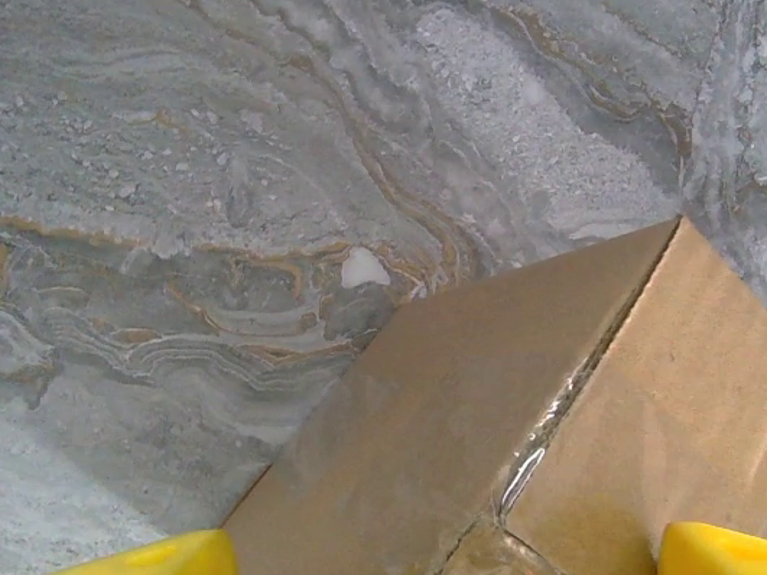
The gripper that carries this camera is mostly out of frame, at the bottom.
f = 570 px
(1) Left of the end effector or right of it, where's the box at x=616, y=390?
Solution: Right.
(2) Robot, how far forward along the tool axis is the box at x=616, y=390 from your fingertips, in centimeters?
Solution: 1.6 cm.
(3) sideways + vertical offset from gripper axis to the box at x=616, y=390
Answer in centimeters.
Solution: 3.0 cm to the right / 2.3 cm up.
